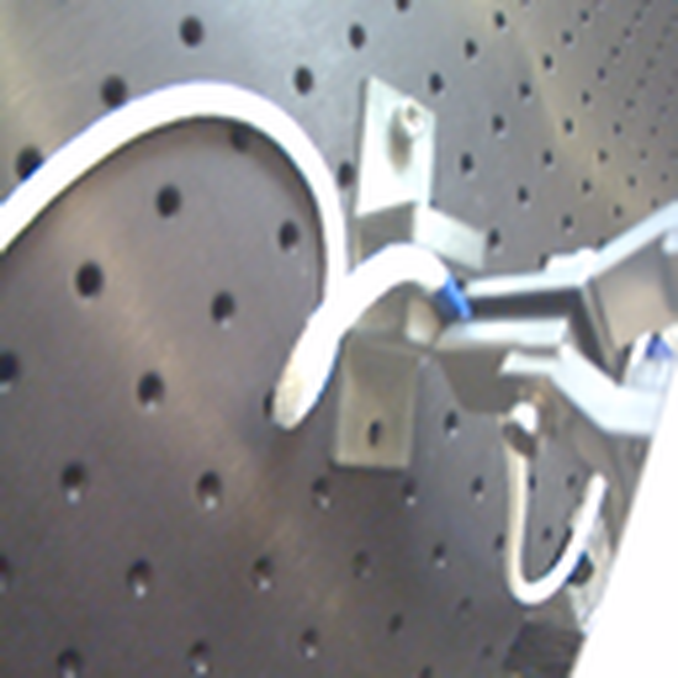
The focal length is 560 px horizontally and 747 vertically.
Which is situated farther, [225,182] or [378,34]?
[378,34]

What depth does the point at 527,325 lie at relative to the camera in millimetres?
114

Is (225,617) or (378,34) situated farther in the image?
(378,34)

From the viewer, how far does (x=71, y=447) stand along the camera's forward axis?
0.383 ft

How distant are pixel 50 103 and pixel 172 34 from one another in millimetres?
34

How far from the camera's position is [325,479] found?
162mm

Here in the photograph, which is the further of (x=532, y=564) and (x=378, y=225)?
(x=532, y=564)

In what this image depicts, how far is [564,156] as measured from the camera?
23.3cm

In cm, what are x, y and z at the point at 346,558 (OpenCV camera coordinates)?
(0.1, 4.9, 16.3)

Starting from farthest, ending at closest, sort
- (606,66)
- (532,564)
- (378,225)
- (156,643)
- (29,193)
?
(606,66) > (532,564) > (378,225) > (156,643) > (29,193)

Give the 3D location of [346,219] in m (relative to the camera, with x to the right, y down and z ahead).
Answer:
(0.001, -0.027, 0.162)

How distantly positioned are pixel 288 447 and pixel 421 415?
5.0 cm

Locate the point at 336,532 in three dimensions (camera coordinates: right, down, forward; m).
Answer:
(-0.002, 0.042, 0.161)

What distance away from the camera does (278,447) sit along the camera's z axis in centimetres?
14.9

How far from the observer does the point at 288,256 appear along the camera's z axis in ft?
0.494

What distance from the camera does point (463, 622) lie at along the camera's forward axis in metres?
0.196

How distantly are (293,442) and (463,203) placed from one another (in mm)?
90

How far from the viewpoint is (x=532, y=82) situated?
219mm

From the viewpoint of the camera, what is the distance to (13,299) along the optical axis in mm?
108

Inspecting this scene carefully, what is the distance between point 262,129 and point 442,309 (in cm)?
5.9

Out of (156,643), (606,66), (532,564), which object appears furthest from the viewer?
(606,66)

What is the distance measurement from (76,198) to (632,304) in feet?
0.406

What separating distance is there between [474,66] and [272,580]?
153 millimetres
